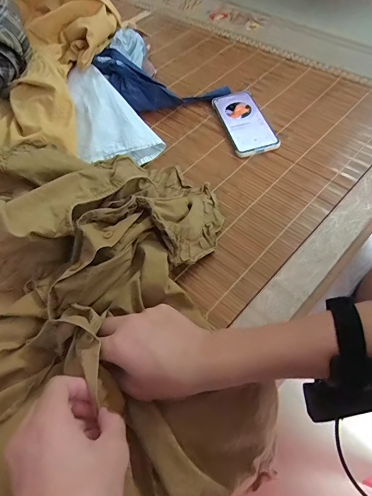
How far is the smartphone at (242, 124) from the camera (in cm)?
58.7
